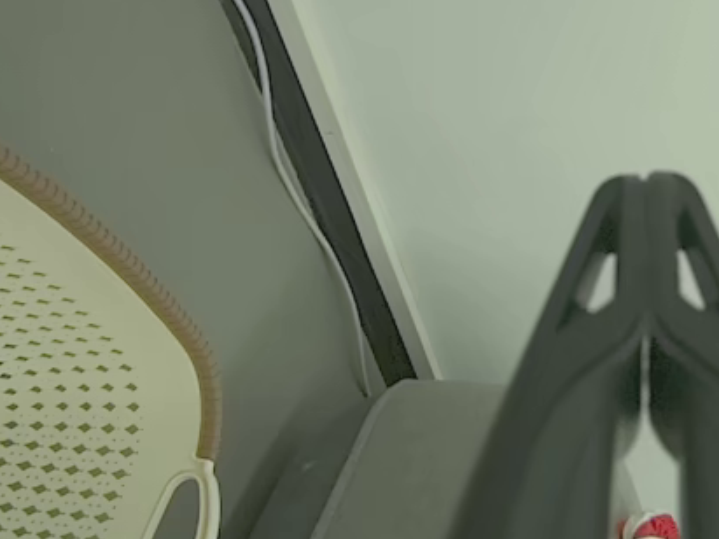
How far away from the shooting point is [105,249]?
0.473m

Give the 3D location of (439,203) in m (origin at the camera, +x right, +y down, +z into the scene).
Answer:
(0.074, -0.059, 0.804)

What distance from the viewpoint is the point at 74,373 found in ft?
1.785

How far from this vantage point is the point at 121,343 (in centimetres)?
51.9

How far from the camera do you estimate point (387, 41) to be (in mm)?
697

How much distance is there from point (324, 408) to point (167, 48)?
0.374 m

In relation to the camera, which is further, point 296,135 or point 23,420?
point 296,135

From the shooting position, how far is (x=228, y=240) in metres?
0.748

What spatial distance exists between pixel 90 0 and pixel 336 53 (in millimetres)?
190

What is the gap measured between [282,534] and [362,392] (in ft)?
0.798

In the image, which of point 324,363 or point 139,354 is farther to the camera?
point 324,363

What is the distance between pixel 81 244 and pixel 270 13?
31.8 centimetres

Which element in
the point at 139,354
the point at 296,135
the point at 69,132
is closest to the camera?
the point at 139,354

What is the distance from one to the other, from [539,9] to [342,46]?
6.88 inches

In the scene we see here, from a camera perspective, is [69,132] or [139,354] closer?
[139,354]

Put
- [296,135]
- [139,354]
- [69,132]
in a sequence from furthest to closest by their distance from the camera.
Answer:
[296,135] → [69,132] → [139,354]

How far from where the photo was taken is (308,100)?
757mm

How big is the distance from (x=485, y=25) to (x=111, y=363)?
349 mm

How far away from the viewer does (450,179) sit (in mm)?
778

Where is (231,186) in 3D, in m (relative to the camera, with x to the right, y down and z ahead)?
(-0.099, -0.069, 0.748)

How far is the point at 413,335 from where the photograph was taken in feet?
3.068

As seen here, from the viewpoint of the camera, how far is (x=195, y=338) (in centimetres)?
51.6

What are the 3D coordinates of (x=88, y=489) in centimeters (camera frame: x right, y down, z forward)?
(-14.0, 11.7, 53.4)
